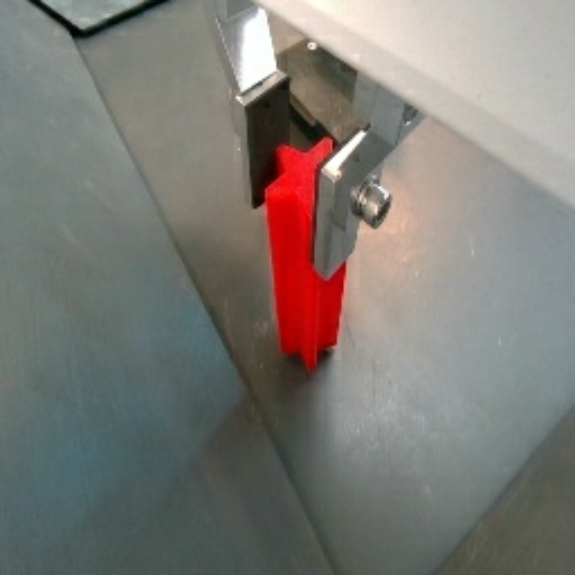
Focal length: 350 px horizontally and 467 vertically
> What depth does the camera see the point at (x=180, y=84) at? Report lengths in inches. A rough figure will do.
14 in
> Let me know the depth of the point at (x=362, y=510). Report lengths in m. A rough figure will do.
0.18 m
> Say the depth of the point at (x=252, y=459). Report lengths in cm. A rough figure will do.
17 cm
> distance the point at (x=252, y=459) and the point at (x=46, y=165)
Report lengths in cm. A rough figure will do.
19 cm
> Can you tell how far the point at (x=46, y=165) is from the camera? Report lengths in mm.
221 mm
